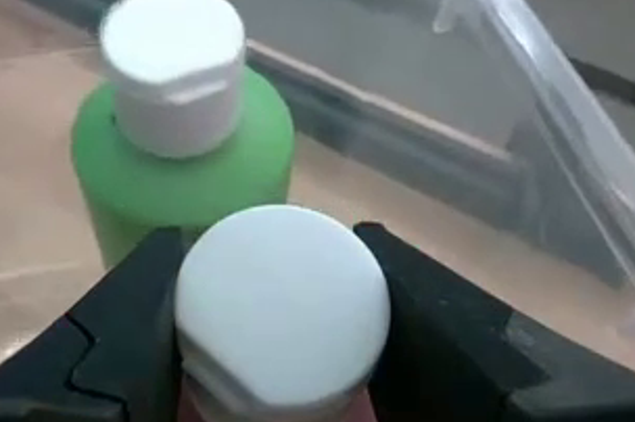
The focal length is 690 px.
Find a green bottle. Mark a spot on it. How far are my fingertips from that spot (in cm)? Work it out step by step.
Where the fingertips would meet: pixel (283, 264), depth ≈ 10.9 cm
Green bottle: pixel (184, 143), depth ≈ 13.5 cm
Forward = object depth - fingertip depth = 13.5 - 10.9 = 2.6 cm
Right of the fingertips ≈ -1.7 cm
Down from the fingertips ≈ -1.9 cm
Total distance = √(forward² + right² + down²) = √(2.6² + (-1.7)² + (-1.9)²) = 3.6 cm
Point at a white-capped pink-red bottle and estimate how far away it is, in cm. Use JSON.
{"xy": [270, 402], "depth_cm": 8.0}
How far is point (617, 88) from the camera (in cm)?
153.1
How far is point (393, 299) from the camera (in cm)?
8.9
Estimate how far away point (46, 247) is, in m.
0.295
